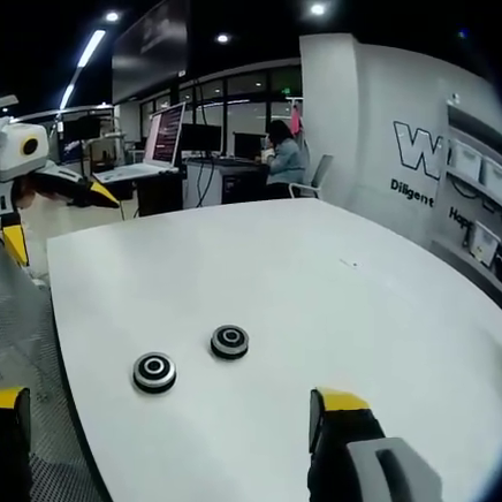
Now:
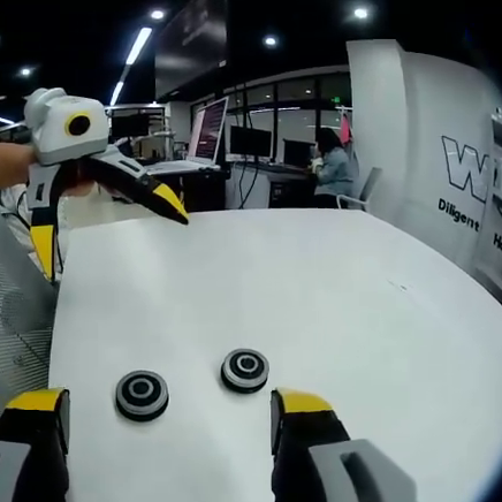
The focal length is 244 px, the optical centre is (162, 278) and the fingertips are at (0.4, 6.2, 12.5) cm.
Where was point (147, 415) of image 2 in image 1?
[162, 387]
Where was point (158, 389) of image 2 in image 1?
[167, 365]
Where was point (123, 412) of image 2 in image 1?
[141, 387]
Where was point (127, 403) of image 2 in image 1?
[144, 379]
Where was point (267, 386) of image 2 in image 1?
[251, 353]
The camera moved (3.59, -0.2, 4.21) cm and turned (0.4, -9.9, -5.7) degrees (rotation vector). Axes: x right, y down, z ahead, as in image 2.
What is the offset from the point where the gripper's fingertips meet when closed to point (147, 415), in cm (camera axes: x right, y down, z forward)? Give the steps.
In image 1: (162, 387)
Lens distortion: large, but it has little effect on this depth
With the camera's turn undone = (162, 387) rotated by (-0.4, 9.9, 5.7) degrees = (193, 392)
Parallax in x = 193 - 147 = 46 px
Pixels from centre = 193 - 162 = 31 px
Depth = (focal length * move right - pixels from centre * move ahead) / parallax = (244 * 3.59 - 31 * 4.21) / 46 = (875.96 - 130.51) / 46 = 745.45 / 46 = 16.2 cm
Right of the camera ~ -1.1 cm
Down from the camera ~ 10.2 cm
From the fingertips = (right, down, depth) - fingertips = (-1.1, 10.2, 16.2) - (0.4, 6.2, 12.5) = (-1.5, 4.0, 3.7) cm
Between the fingers? no
